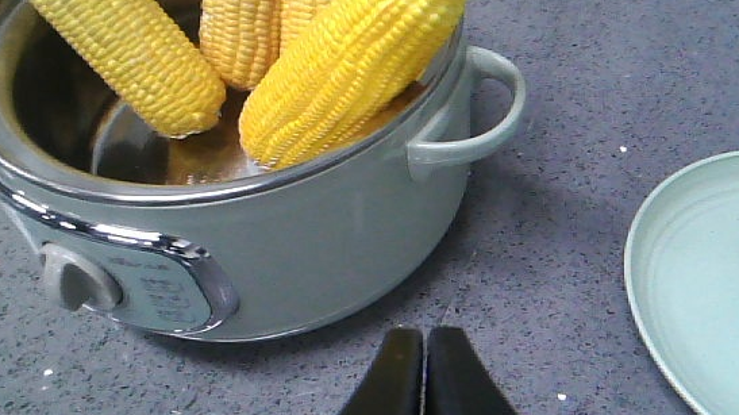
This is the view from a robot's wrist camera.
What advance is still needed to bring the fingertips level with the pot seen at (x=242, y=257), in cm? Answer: 14.9 cm
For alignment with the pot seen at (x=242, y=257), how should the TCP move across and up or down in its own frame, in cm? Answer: left 7.4 cm, down 4.5 cm
